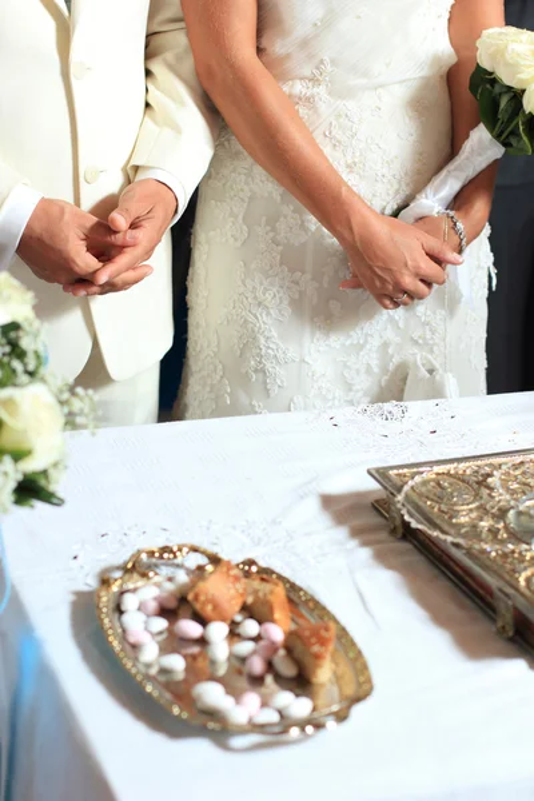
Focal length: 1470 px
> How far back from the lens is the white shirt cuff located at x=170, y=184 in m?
2.02 m.
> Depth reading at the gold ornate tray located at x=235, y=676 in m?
1.33 m.
